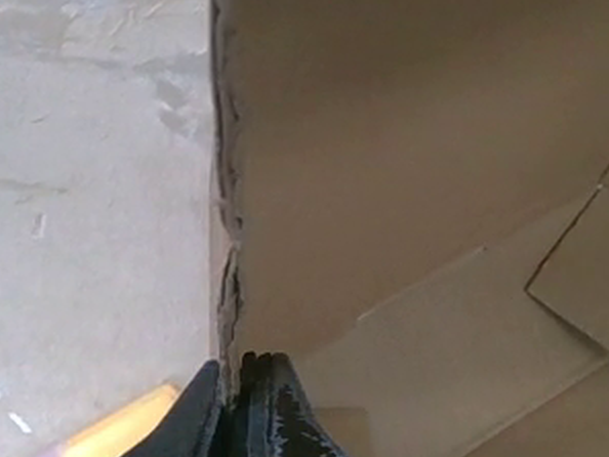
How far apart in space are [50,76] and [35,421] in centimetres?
13.8

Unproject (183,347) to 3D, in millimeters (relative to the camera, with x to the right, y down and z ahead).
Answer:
(-44, 44, 324)

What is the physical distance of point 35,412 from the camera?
30.6 cm

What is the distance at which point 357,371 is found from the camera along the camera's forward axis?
1.079 ft

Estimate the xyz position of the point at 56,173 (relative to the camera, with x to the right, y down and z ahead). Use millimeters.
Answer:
(-96, -21, 340)

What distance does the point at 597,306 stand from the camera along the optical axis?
0.348m

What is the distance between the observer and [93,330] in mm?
320

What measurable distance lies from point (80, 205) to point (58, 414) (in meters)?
0.080

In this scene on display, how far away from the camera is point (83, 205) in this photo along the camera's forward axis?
1.104 ft

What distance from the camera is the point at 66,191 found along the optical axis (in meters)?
0.338

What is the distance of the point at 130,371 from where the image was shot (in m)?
0.317

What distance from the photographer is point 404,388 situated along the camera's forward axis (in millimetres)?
332

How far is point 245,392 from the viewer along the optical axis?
0.420 ft

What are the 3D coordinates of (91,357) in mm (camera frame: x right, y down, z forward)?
(-77, 46, 316)
